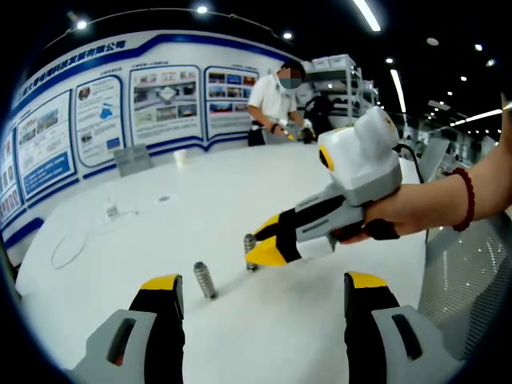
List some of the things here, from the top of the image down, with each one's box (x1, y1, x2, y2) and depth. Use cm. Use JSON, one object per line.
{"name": "metal storage rack", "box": [304, 66, 378, 123], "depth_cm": 261.3}
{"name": "black backpack", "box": [304, 96, 341, 138], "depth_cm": 207.1}
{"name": "gray mesh chair", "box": [262, 124, 300, 145], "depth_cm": 149.7}
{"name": "gray mesh chair", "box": [114, 144, 153, 177], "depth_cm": 143.6}
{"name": "white paper cup", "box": [174, 149, 186, 169], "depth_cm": 81.0}

